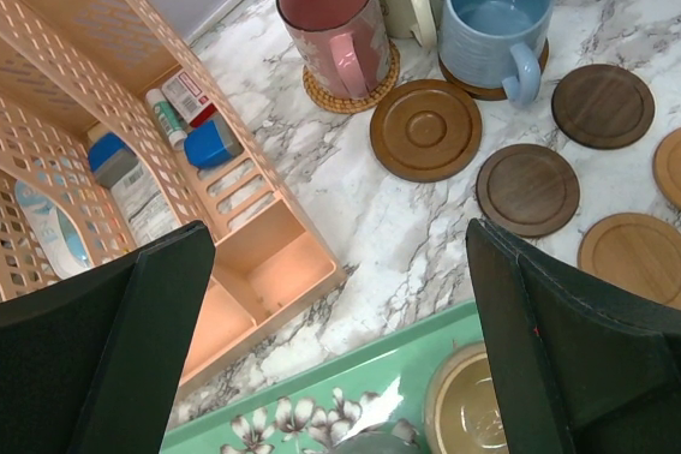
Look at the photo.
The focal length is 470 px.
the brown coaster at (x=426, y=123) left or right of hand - Right
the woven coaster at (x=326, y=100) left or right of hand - Left
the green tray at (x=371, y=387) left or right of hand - Right
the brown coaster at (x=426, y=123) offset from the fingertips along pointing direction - 25.5 cm
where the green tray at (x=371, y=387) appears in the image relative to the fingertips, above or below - Below
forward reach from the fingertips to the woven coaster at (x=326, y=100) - 29.8 cm
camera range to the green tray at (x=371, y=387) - 39.1 cm
